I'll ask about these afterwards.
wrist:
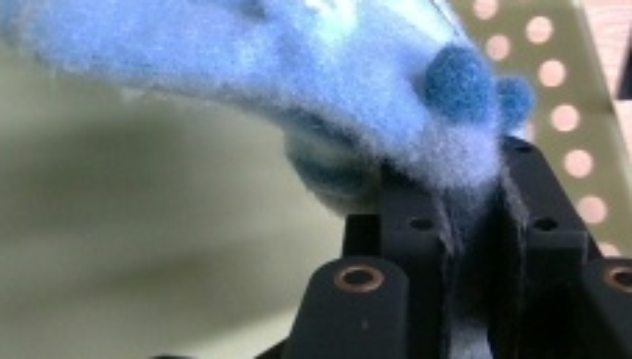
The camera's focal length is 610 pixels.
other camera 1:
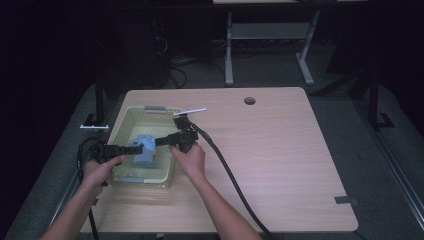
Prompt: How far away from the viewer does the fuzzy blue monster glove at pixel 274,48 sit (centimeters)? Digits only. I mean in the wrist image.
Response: 8.2

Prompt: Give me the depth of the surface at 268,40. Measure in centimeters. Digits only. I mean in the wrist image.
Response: 8.2

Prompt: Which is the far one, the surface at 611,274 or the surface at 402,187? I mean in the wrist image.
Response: surface at 402,187

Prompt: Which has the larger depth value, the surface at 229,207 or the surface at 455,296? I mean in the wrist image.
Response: surface at 229,207

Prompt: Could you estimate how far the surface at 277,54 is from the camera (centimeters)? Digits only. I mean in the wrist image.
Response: 8.2

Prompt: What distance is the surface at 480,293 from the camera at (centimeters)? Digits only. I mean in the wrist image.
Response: 8.9

